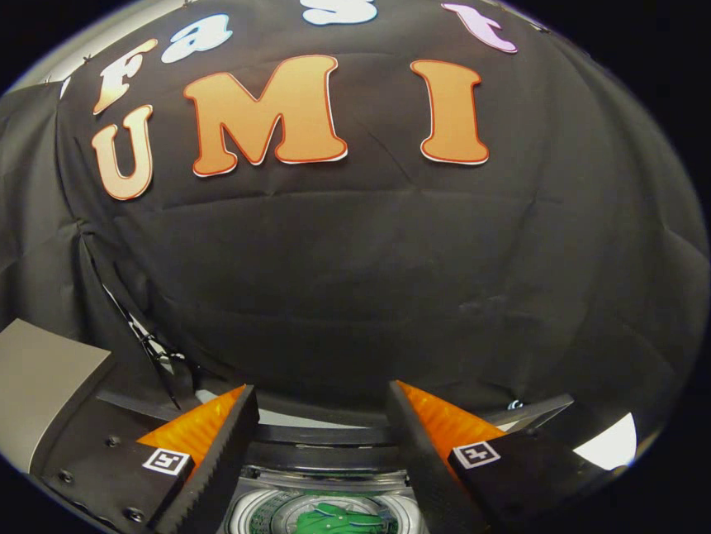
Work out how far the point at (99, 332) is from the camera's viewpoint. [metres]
0.618
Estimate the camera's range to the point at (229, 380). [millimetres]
950
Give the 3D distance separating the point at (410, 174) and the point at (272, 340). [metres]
0.639
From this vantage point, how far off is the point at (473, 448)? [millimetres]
67
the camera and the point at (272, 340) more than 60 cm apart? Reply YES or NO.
YES
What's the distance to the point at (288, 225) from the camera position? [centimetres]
58.4
